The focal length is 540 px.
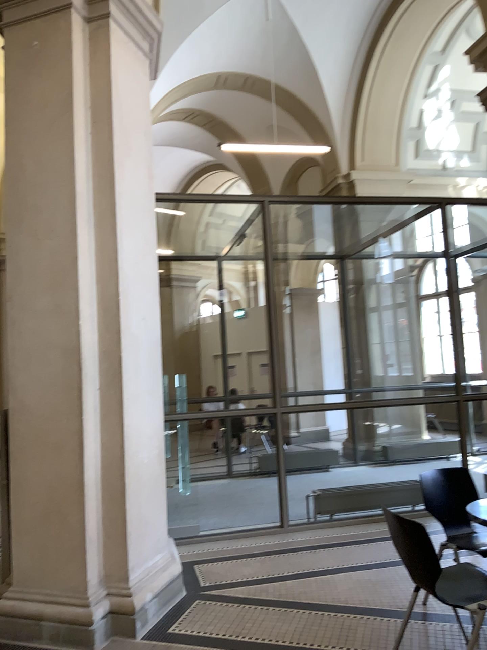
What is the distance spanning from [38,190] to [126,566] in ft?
8.00

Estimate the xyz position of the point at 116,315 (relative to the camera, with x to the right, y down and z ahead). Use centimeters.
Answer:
(-85, -6, 361)

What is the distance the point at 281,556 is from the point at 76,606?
1.74 m

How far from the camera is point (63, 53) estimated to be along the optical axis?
357 centimetres

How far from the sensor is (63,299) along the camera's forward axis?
338cm

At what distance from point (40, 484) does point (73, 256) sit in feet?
4.68

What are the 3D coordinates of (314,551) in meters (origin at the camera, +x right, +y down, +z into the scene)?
(0.57, 1.84, 4.38)

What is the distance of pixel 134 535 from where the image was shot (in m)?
3.42

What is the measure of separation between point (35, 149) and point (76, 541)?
2474mm

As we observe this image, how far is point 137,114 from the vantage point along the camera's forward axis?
3914 millimetres

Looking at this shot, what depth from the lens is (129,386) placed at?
11.8 feet

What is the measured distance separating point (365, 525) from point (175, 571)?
6.44ft

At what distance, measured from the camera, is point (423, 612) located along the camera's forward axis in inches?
130

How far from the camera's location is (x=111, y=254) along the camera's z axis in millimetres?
3594

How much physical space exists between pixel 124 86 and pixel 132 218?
945 mm

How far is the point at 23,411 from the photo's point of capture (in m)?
3.45

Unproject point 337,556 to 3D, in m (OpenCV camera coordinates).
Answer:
(0.73, 1.83, 4.26)

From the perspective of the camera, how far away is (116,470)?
11.4 feet
